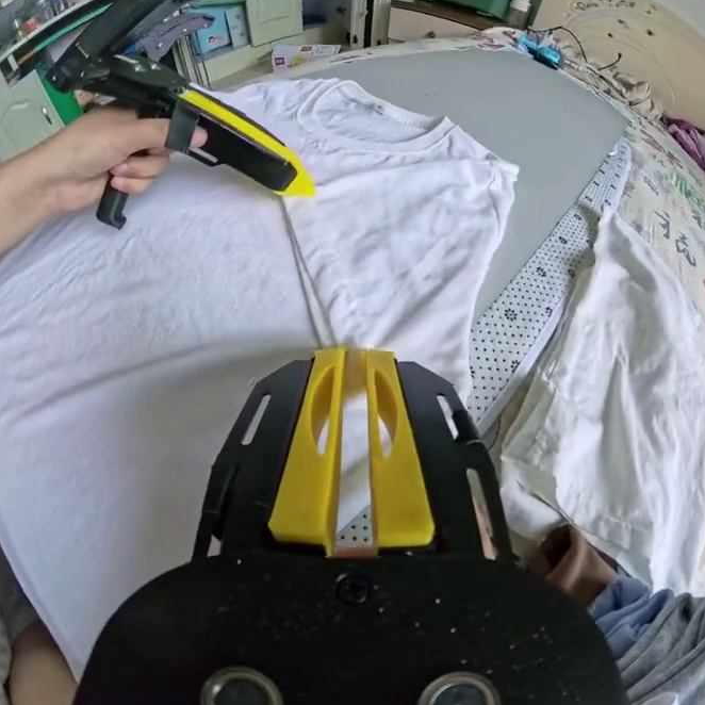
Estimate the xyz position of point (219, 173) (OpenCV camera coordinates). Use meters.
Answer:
(-0.141, -0.191, 0.271)

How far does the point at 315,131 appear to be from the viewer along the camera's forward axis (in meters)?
0.301

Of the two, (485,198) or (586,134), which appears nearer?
(485,198)

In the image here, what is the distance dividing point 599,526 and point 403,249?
25.8 cm

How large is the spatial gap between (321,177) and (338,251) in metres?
0.099

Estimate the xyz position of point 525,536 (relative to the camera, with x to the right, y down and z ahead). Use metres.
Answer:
(0.117, 0.123, 0.160)

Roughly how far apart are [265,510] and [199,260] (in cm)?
22.8

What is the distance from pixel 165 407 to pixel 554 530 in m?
0.282

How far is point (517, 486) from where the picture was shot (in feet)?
0.522

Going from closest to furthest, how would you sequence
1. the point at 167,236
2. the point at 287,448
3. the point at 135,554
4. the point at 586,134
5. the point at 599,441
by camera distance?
the point at 287,448
the point at 135,554
the point at 599,441
the point at 167,236
the point at 586,134

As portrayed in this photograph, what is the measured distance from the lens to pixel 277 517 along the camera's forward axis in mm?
61

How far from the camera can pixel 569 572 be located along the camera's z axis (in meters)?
0.127

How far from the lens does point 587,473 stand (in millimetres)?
166

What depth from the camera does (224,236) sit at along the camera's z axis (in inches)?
9.35

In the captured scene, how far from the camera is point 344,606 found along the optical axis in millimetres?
40

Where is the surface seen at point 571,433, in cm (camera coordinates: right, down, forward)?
(14.4, 5.3, 16.3)

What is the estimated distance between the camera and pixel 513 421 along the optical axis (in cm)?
19.7

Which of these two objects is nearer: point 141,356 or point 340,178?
point 141,356

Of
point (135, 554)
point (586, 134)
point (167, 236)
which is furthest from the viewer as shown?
point (586, 134)

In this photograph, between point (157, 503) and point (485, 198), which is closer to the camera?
point (157, 503)

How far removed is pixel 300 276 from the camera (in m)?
0.224

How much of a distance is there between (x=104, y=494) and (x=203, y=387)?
0.115 meters

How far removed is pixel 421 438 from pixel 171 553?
189mm
